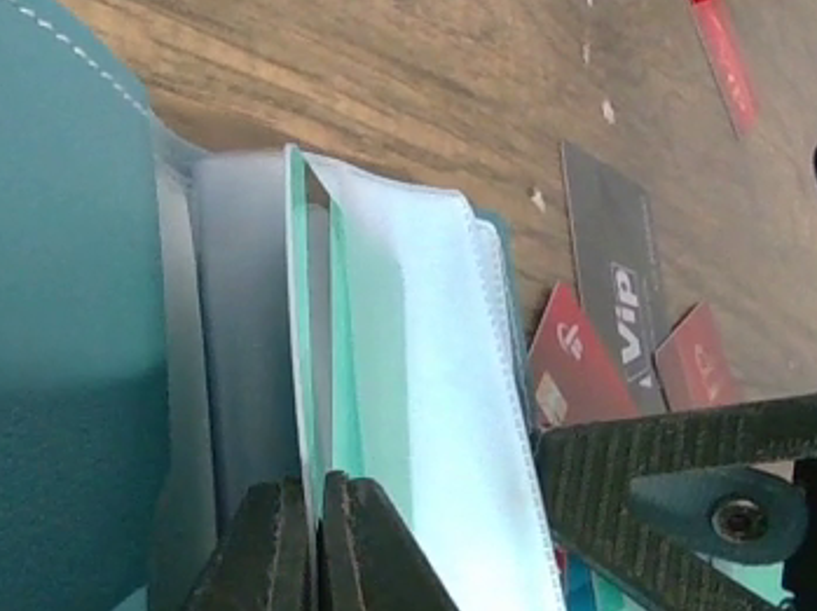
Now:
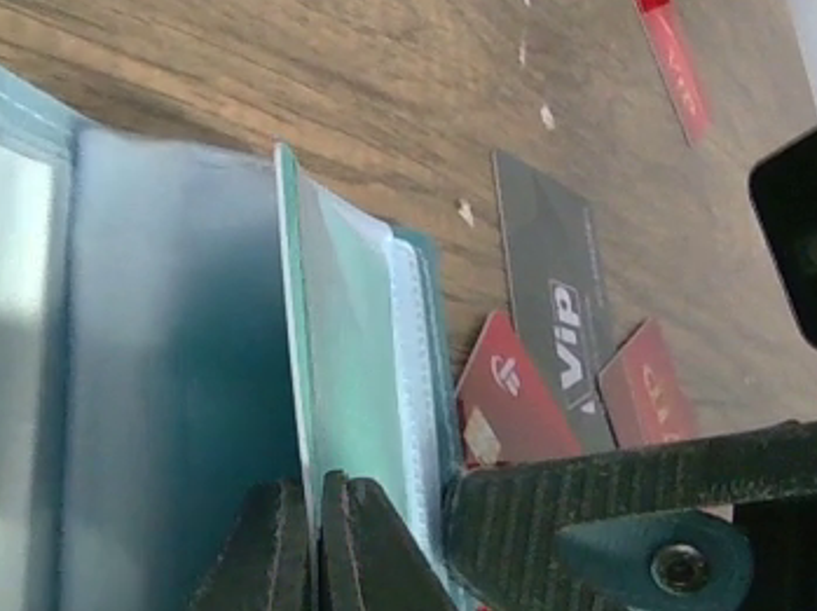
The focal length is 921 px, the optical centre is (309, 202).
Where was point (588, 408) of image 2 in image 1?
[646, 382]
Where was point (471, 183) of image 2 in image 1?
[543, 173]
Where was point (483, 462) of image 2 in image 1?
[554, 421]
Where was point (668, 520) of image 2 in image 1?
[728, 476]
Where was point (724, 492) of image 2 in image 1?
[781, 450]
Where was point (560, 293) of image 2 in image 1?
[621, 276]
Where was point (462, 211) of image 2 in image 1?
[535, 198]
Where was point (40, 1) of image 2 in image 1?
[194, 11]
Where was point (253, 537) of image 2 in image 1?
on the gripper
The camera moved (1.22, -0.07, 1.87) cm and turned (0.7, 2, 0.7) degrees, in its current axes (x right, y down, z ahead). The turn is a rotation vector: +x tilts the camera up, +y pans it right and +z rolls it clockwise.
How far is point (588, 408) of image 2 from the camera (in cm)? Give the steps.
In image 1: (646, 382)
Lens distortion: small
Corrected for the turn = (646, 382) rotated by (-0.7, -2, -0.7) degrees = (613, 388)
Disparity in x = 613 − 588 = 25 px
Pixels from centre = 613 − 309 = 304 px
Depth = (focal length × move right − pixels from centre × move ahead) ÷ disparity = (921 × 1.22 − 304 × 1.87) ÷ 25 = (1123.62 − 568.48) ÷ 25 = 555.14 ÷ 25 = 22.2 cm
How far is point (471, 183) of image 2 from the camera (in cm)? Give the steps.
In image 1: (543, 173)
Lens distortion: small
Corrected for the turn = (543, 173) rotated by (-0.7, -2, -0.7) degrees = (509, 182)
Disparity in x = 509 − 471 = 38 px
Pixels from centre = 509 − 309 = 200 px
Depth = (focal length × move right − pixels from centre × move ahead) ÷ disparity = (921 × 1.22 − 200 × 1.87) ÷ 38 = (1123.62 − 374) ÷ 38 = 749.62 ÷ 38 = 19.7 cm
